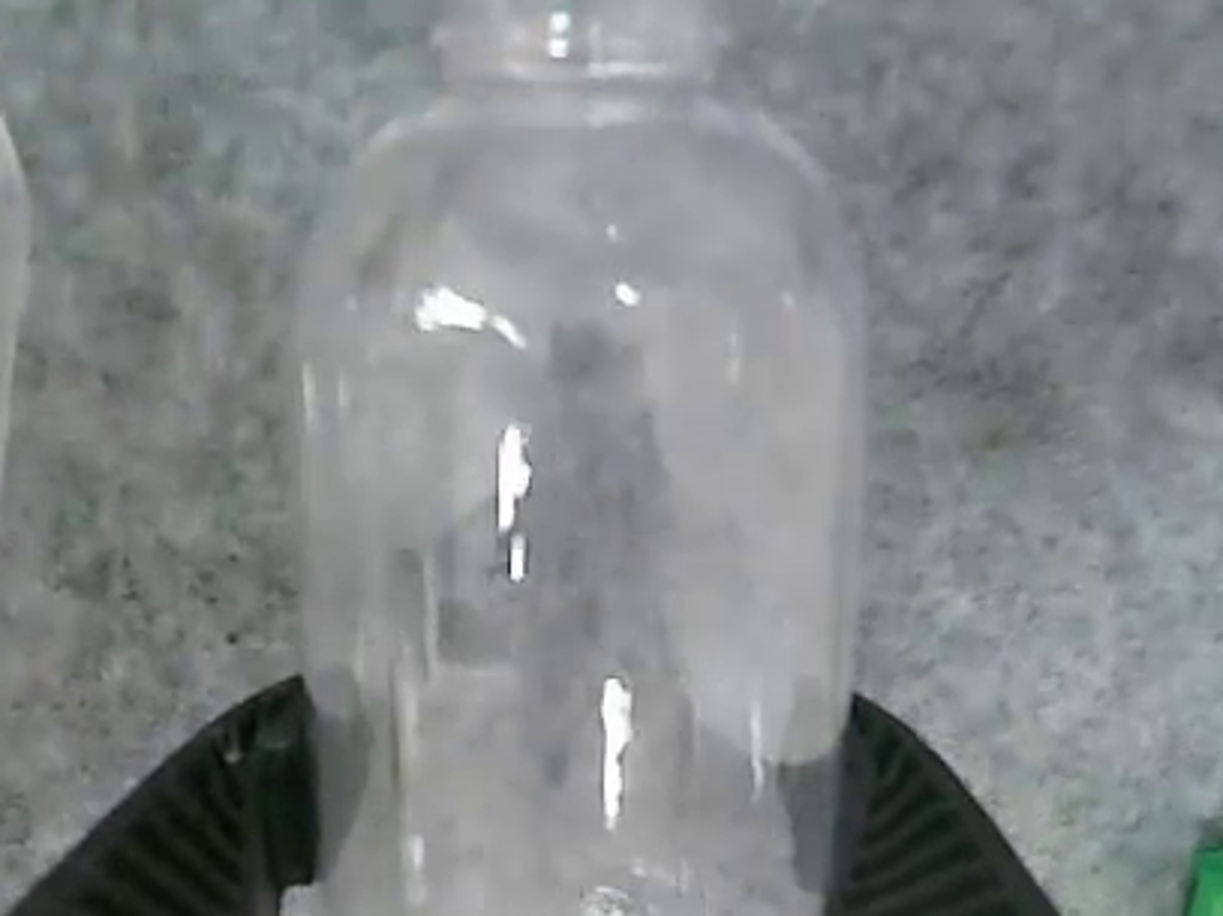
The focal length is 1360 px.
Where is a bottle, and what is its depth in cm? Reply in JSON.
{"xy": [581, 343], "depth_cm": 12.7}
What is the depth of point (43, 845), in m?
0.150
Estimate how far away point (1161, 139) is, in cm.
14.6
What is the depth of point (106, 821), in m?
0.107
